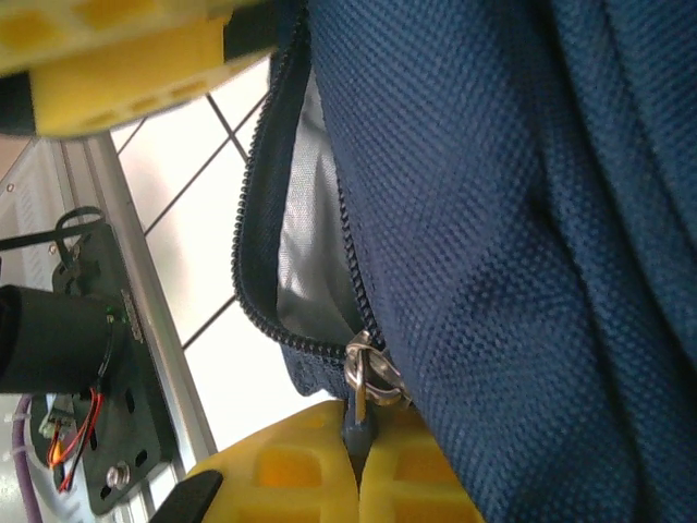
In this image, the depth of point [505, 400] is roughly 0.055 m.
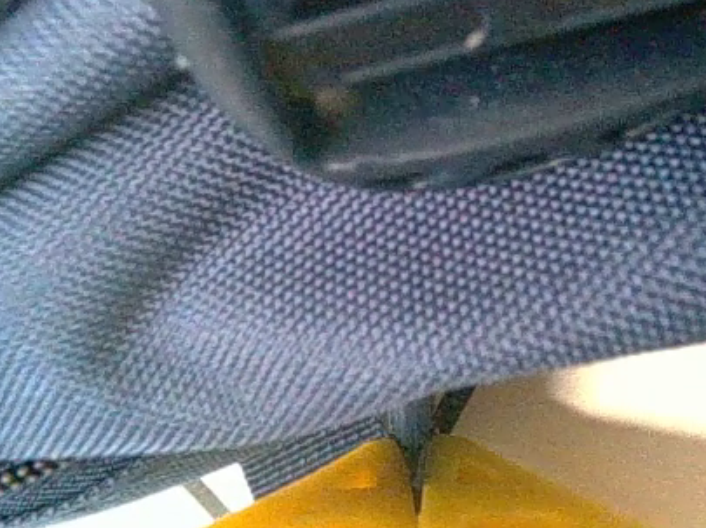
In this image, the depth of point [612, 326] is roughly 0.050 m.
